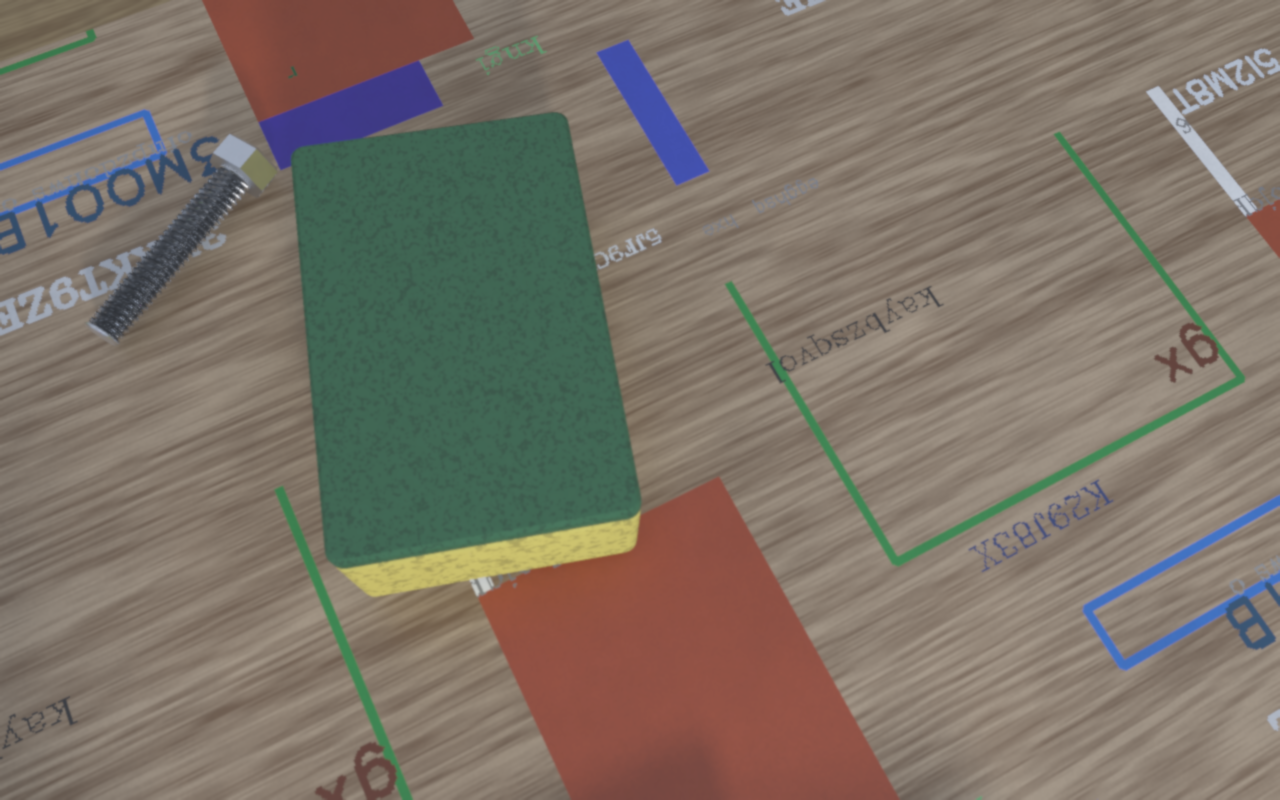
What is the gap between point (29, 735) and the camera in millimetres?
248

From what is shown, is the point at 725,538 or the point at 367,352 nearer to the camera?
the point at 367,352

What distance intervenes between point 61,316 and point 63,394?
23 mm

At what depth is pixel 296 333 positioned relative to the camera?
286mm

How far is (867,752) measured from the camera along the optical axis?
25.3 cm

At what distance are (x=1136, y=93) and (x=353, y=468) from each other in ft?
0.844

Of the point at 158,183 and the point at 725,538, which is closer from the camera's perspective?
the point at 725,538

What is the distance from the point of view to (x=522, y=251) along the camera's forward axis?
252mm

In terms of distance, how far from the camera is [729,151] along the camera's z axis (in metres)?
0.311

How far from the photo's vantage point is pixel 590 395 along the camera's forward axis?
0.786ft

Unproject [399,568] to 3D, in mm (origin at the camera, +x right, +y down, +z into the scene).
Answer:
(-54, 38, 238)

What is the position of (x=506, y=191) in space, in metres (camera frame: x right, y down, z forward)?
(-0.032, -0.051, 0.258)

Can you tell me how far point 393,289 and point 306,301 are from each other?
0.79 inches

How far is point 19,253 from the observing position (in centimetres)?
29.2

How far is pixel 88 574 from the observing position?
0.262 meters

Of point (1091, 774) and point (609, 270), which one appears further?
point (609, 270)

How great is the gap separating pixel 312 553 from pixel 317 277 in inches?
2.75
